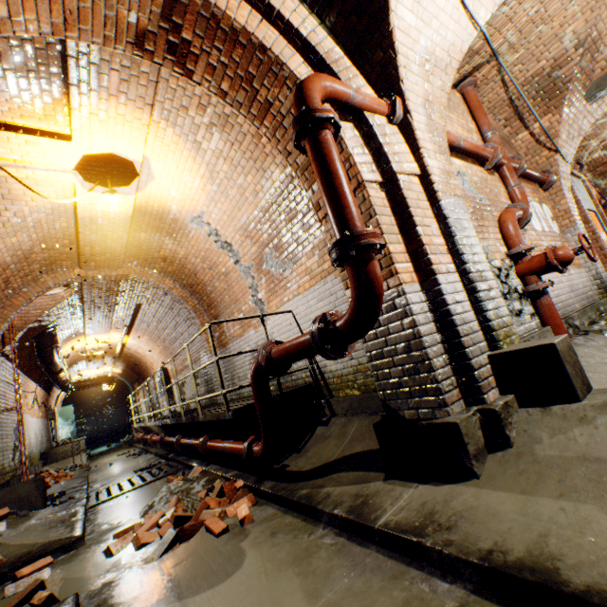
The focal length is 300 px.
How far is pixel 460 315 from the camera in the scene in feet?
8.53

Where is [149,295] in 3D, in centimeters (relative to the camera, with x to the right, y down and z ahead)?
(-459, -24, 904)

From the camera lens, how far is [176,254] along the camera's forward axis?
22.5 feet

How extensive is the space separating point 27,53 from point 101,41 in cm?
109

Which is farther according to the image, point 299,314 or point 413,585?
point 299,314

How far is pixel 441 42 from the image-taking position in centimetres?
314

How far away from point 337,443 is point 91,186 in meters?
5.11

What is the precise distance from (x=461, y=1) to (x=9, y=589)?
7284mm

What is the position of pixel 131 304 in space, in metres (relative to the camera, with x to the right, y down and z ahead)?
(-5.59, 0.05, 9.86)

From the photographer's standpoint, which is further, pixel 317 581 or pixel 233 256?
pixel 233 256

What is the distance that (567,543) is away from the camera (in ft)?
4.65

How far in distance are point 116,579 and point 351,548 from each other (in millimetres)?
2105

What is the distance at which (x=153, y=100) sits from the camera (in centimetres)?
361

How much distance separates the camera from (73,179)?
4395mm

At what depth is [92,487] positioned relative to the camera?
713 cm

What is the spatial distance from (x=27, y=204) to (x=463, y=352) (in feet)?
19.9

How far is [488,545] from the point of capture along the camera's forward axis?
156 centimetres

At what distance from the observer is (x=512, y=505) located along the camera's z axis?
69.9 inches

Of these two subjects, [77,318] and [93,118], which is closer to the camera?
[93,118]

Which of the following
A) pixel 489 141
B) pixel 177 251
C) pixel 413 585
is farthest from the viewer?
pixel 177 251

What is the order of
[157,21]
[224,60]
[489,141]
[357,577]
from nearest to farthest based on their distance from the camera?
[357,577] → [157,21] → [224,60] → [489,141]

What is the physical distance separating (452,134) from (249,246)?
11.4 ft

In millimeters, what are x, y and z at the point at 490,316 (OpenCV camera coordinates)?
(1676, 115, 2715)
